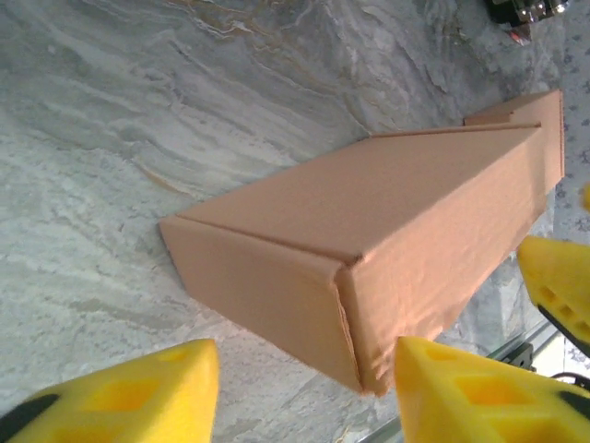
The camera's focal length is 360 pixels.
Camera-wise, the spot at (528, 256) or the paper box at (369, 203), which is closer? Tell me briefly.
The paper box at (369, 203).
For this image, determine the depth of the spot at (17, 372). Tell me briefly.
Around 12.6 cm.
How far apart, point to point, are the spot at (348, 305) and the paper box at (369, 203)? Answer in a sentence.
It comes to 4.6 cm.
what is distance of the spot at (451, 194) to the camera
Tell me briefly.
Roughly 11.8 cm from the viewpoint.
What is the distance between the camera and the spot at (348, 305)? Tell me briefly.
Somewhere near 8.8 cm.
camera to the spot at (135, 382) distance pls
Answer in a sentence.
The depth is 7.0 cm.
